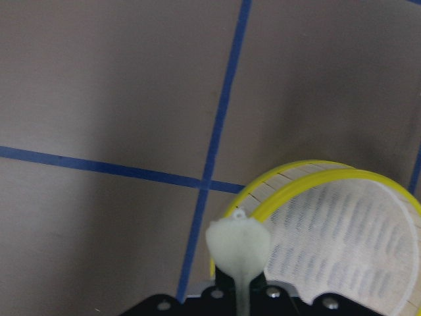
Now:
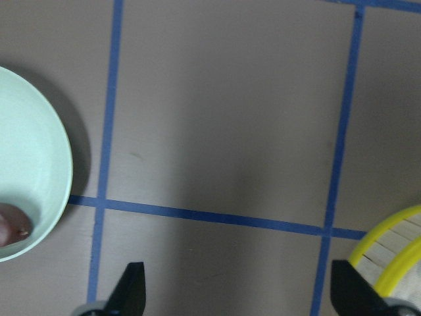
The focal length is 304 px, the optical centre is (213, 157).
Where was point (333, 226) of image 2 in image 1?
[211, 178]
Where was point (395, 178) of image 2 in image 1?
[275, 134]
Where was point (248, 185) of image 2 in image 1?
[124, 131]
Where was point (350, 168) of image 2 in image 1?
[233, 120]
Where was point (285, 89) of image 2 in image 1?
[169, 29]
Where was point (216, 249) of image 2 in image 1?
[85, 198]
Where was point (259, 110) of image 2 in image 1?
[139, 48]
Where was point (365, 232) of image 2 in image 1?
[243, 186]
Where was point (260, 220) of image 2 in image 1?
[135, 169]
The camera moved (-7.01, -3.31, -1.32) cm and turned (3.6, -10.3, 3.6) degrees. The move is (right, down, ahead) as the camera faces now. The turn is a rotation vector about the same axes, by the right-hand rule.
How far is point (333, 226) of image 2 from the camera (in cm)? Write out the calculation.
In image 1: (211, 178)
Lens distortion: small
With the camera's turn undone = (211, 178) rotated by (-3.6, 10.3, -3.6) degrees = (268, 196)
Shift in x = 268 - 333 = -65 px
Pixels from centre = 268 - 213 = 55 px
Depth = (focal length · move right - pixels from centre · move ahead) / shift = (304 · (-7.01) - 55 · (-1.32)) / (-65) = (-2131.04 - (-72.6)) / (-65) = -2058.44 / (-65) = 31.7 cm
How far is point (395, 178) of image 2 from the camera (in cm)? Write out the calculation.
In image 1: (275, 134)
Lens distortion: small
With the camera's turn undone = (275, 134) rotated by (-3.6, 10.3, -3.6) degrees = (333, 147)
Shift in x = 333 - 395 = -62 px
Pixels from centre = 333 - 213 = 120 px
Depth = (focal length · move right - pixels from centre · move ahead) / shift = (304 · (-7.01) - 120 · (-1.32)) / (-62) = (-2131.04 - (-158.4)) / (-62) = -1972.64 / (-62) = 31.8 cm
